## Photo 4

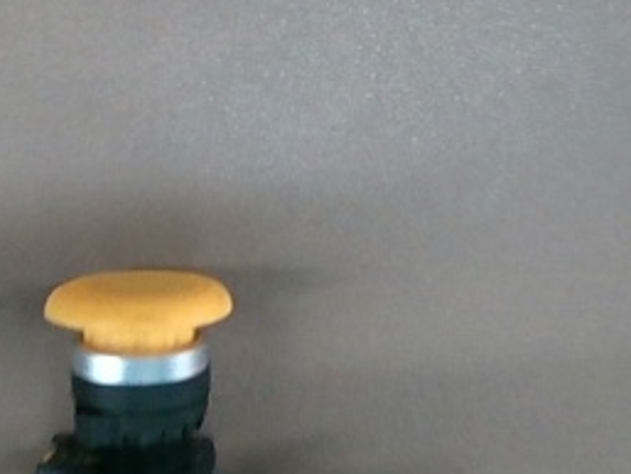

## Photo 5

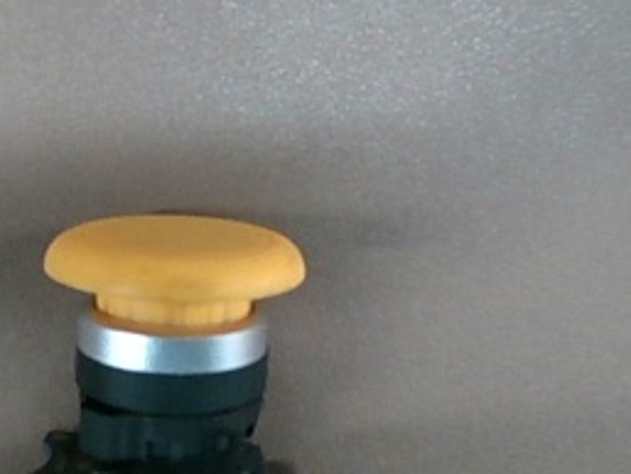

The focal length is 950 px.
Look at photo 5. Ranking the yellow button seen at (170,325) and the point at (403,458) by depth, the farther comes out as the point at (403,458).
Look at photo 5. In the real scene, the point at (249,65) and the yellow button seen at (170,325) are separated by 0.047 metres, point to point.
